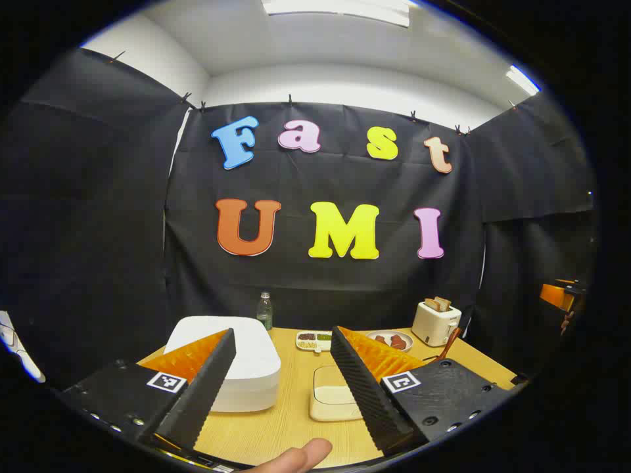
Ranking the shallow white rice box at pixel x=331, y=393 and the small divided dish at pixel x=313, y=340 by depth, the farther comes out as the small divided dish.
The distance between the camera and the spot at x=320, y=94 comes out to 985mm.
The bottle at pixel x=265, y=311 lies at roughly 666mm from the camera.
The spot at x=341, y=112 has a depth from the camera of 972mm.
The camera is separated from the spot at x=282, y=209 by 911mm.
Judging by eye, the spot at x=182, y=359 is 75mm from the camera.
Along the camera's viewing axis, the spot at x=343, y=288 is 906mm out.
Along the camera's viewing axis, the spot at x=157, y=223 is 760mm out.
